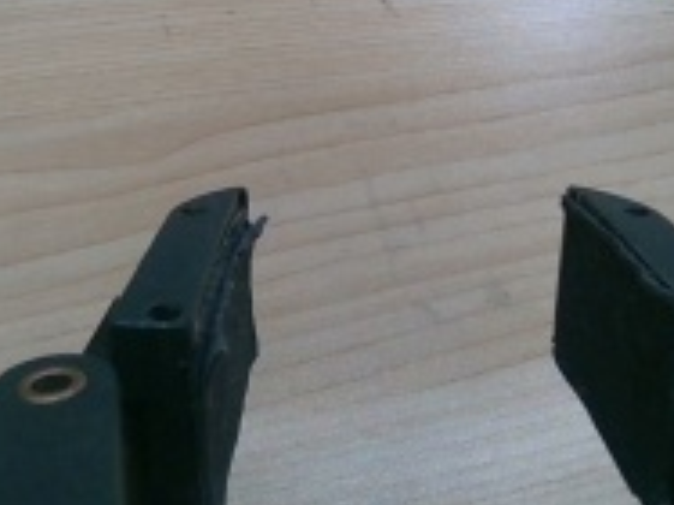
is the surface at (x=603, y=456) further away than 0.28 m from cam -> No.
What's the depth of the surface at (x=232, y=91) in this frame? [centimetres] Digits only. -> 19.9
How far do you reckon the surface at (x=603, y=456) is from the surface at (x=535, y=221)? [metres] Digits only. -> 0.055
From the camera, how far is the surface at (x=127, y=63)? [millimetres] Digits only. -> 202
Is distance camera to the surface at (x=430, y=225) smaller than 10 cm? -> No.
